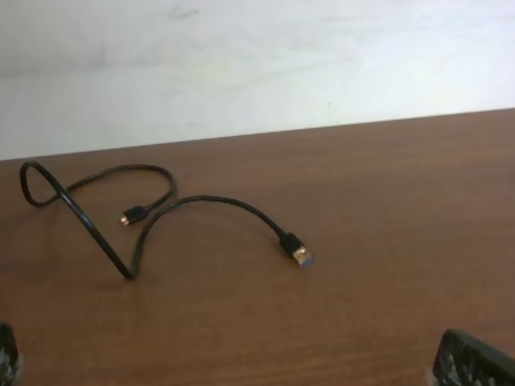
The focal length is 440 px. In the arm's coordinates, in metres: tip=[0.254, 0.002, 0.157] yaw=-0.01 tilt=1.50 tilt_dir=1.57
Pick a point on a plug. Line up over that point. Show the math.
Plug: pixel (297, 250)
Spot straight below the gripper: below the picture
Error right in the picture ≈ 0.036 m
Error up in the picture ≈ 0.238 m
Picture right, in the arm's axes = (cos(yaw), sin(yaw)) = (cos(-0.01), sin(-0.01)) = (1.000, -0.010)
Picture up, in the arm's axes = (-sin(yaw), cos(yaw)) = (0.010, 1.000)
Move = error right × picture right + error up × picture up = 0.036 × (1.000, -0.010) + 0.238 × (0.010, 1.000) = (0.038, 0.238) m
Goal = tip + move = (0.254, 0.002) + (0.038, 0.238) = (0.292, 0.240) m
Distance to move = √(0.038² + 0.238²) = 0.241 m
Already lined up (within 0.02 m)? 0.241 ≥ 0.02, so no
